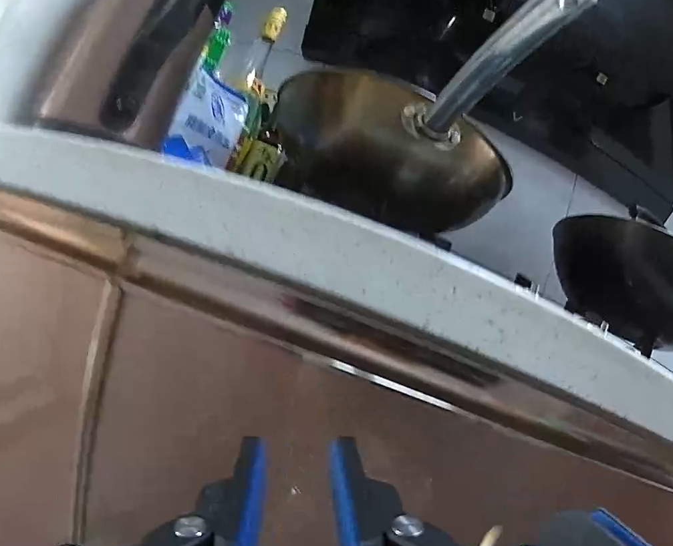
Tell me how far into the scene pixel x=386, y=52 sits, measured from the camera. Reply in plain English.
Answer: The z-distance from the camera to pixel x=386, y=52 is 738 millimetres.
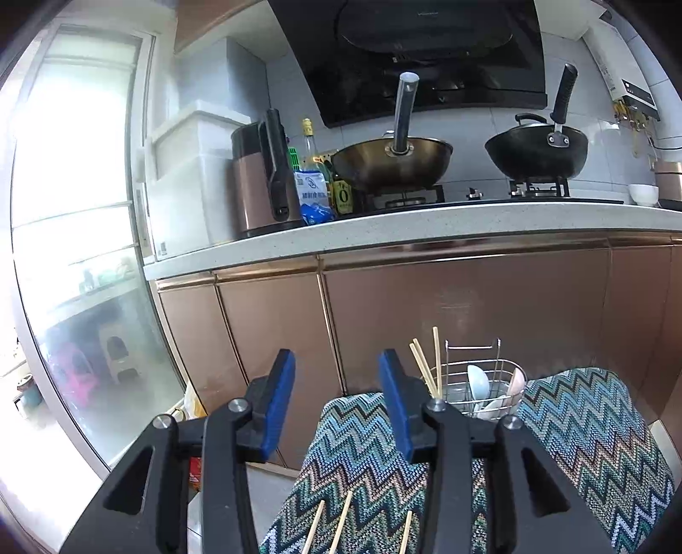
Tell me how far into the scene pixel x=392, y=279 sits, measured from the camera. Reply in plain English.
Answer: The z-distance from the camera to pixel x=392, y=279 is 427 millimetres.
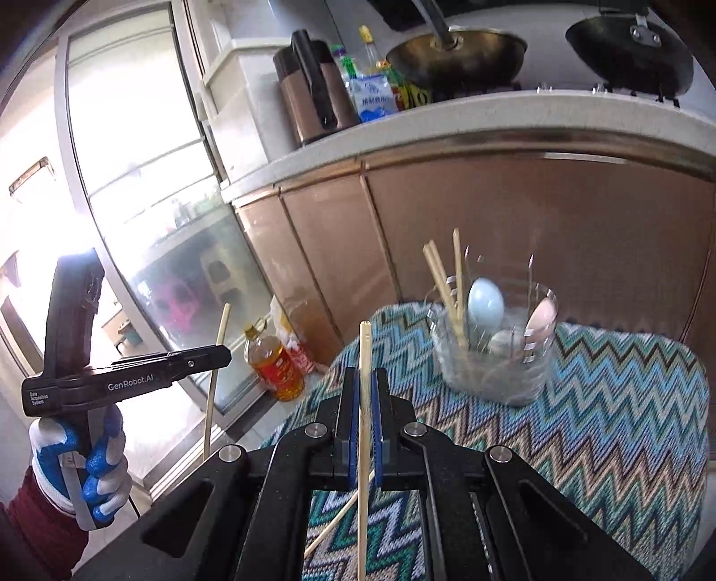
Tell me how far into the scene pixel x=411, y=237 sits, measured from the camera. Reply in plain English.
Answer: The z-distance from the camera to pixel x=411, y=237 is 458 millimetres.
